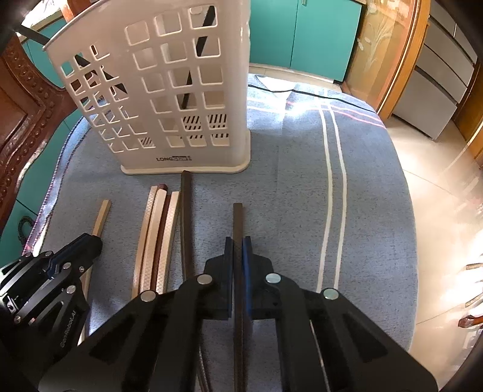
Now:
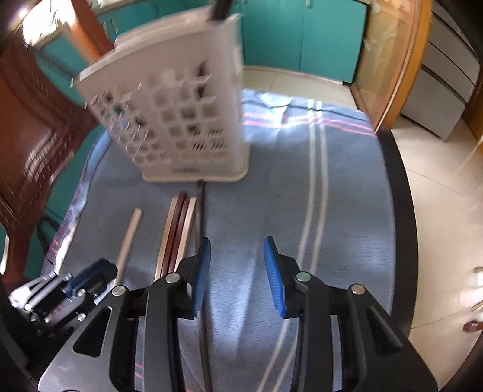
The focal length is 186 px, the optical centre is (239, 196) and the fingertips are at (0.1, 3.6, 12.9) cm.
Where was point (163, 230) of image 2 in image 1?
[140, 227]
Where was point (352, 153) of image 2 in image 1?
[366, 144]
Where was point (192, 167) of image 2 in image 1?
[182, 154]
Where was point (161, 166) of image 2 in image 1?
[143, 153]
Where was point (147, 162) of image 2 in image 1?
[126, 149]
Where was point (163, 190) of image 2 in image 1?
[144, 183]
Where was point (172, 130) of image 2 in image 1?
[158, 102]
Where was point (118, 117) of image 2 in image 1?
[92, 89]
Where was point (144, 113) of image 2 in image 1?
[123, 81]
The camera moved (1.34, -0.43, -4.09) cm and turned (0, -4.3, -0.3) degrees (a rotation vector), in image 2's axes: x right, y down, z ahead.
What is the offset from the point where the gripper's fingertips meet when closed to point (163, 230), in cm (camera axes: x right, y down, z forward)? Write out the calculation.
Match in image 1: (140, 227)
Lens distortion: too large to triangulate
Depth by eye ≈ 18.4 cm
Right of the camera ≈ -8.0 cm
Down from the camera ≈ 3.7 cm
From the fingertips = (right, down, depth) - fingertips = (-8.0, 3.7, 18.4) - (0.1, 3.6, 12.9) = (-8.1, 0.1, 5.5) cm
If I closed now, would that point be between the fingertips? no
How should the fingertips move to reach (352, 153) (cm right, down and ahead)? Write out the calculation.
Match in image 1: (366, 144)
Lens distortion: too large to triangulate
Depth by eye ≈ 19.0 cm
Right of the camera ≈ 13.6 cm
Down from the camera ≈ -5.1 cm
From the fingertips = (right, down, depth) - fingertips = (13.6, -5.1, 19.0) - (0.1, 3.6, 12.9) = (13.5, -8.7, 6.1) cm
If I closed now, would that point be between the fingertips? no
